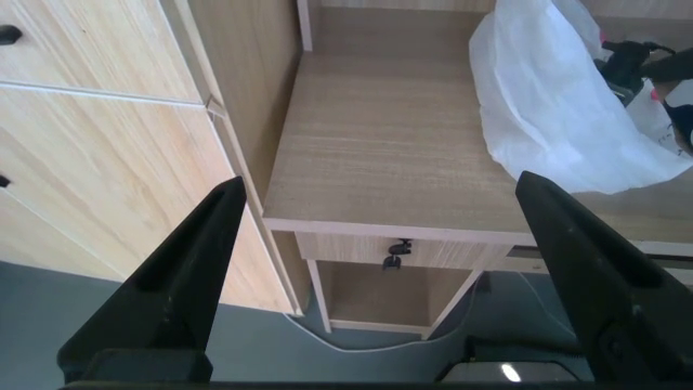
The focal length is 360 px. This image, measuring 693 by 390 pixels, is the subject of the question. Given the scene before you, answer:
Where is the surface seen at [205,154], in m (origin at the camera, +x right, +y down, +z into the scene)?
(-0.169, -0.059, 0.429)

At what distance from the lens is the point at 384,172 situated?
450mm

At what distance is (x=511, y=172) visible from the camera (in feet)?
1.416

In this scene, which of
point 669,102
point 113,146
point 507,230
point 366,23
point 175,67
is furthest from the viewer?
point 366,23

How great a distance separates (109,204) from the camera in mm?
585

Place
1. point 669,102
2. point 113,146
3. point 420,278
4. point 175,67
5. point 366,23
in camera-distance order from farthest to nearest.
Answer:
1. point 420,278
2. point 366,23
3. point 669,102
4. point 113,146
5. point 175,67

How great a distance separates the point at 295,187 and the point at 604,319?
37.6cm

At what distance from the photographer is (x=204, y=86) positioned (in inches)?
13.92

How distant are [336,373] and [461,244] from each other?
0.677 m

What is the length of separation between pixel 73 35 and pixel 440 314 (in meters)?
0.784

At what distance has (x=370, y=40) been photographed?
61.0cm

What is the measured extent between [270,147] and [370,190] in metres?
0.193

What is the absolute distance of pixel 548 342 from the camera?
1012 millimetres

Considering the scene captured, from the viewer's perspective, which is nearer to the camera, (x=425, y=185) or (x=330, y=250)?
(x=425, y=185)

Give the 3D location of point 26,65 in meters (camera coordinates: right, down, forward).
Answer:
(-0.318, -0.138, 0.353)

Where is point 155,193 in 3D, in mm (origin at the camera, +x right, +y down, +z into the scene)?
(-282, -15, 527)

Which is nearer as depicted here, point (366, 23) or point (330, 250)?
point (330, 250)

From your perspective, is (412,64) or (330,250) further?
(412,64)

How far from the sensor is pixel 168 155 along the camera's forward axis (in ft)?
1.451

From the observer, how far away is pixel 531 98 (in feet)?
1.349

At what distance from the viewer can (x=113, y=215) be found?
616 millimetres

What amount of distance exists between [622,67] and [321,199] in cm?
36.8

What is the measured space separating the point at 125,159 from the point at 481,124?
0.484 metres
